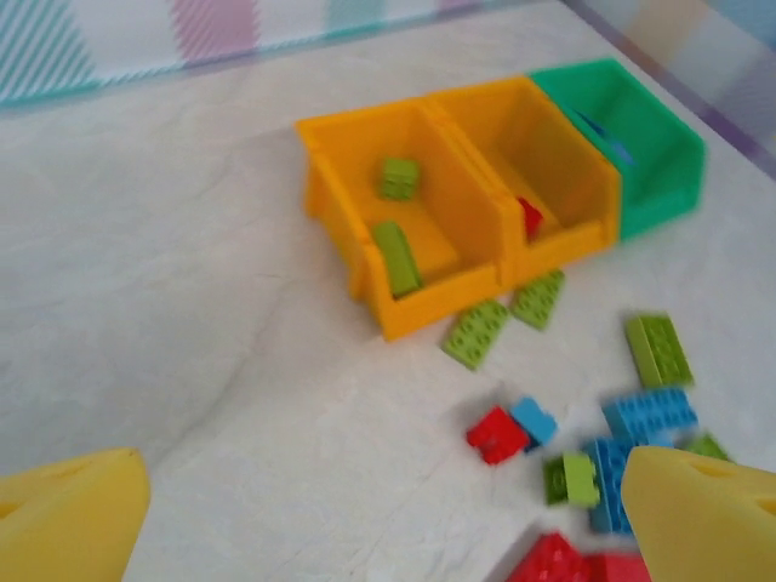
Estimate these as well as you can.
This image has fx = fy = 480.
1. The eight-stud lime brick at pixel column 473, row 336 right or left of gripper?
Right
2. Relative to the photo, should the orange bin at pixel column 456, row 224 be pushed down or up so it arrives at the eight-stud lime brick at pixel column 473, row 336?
Down
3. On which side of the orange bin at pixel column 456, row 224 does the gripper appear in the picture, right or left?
Left
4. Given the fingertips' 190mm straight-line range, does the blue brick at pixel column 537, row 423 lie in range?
Nope
